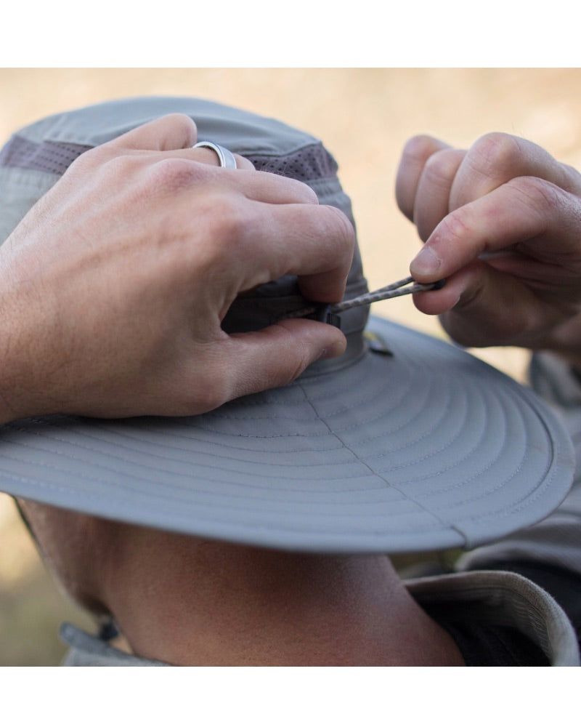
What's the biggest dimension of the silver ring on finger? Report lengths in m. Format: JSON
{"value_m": 0.021}
